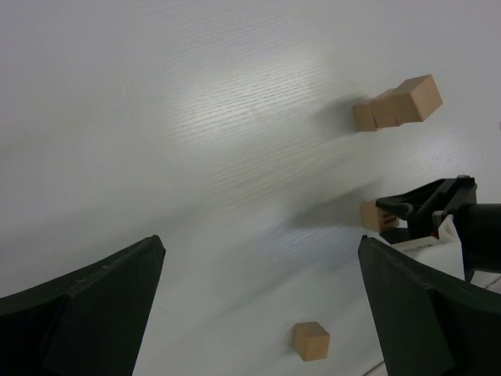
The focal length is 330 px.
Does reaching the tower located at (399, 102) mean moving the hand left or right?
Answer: right
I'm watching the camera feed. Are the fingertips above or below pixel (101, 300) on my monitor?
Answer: above
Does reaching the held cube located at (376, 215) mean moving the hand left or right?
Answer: right
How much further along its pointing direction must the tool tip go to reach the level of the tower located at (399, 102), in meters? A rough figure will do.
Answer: 0.18 m
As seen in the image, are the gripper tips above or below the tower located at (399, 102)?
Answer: below
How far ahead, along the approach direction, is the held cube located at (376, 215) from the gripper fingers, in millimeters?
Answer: 145 mm
